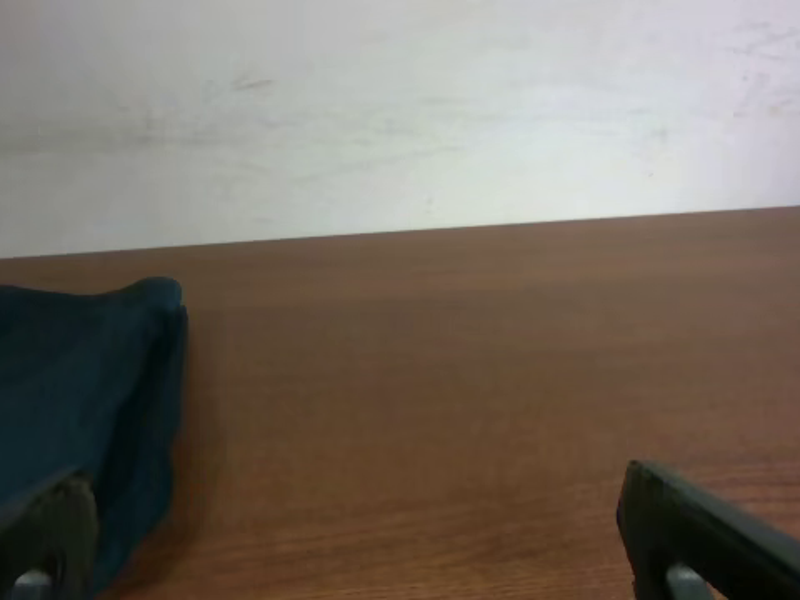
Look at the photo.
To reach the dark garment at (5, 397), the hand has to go left.
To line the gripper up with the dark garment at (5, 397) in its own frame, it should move 8.5 inches to the left and 4.9 inches down.
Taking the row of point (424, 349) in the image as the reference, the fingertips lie below it.
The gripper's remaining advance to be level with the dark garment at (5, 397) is 7.7 inches.
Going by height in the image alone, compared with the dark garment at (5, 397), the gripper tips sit lower.
